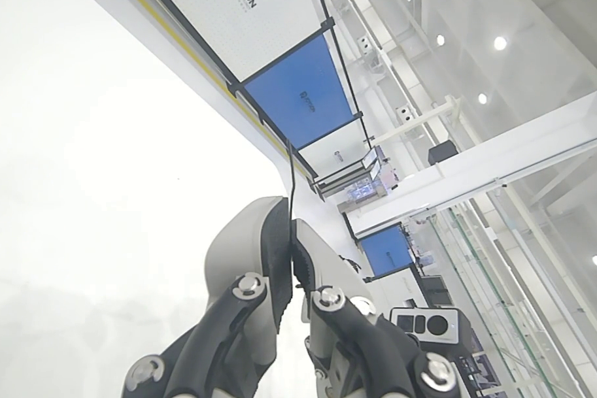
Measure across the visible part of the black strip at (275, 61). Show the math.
True size ≈ 75.1 cm
Edge pixels: (238, 88), (333, 20)
Size in pixels = √((333 − 238)² + (88 − 20)²) = 117 px
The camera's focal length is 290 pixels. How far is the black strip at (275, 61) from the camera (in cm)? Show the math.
Depth = focal length × true size / size in pixels = 290 × 75.1 / 117 = 186.1 cm
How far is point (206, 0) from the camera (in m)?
1.56
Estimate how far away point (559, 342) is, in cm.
402.8
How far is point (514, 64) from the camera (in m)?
3.37
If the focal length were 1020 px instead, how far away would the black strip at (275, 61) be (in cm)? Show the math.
Depth = focal length × true size / size in pixels = 1020 × 75.1 / 117 = 654.7 cm
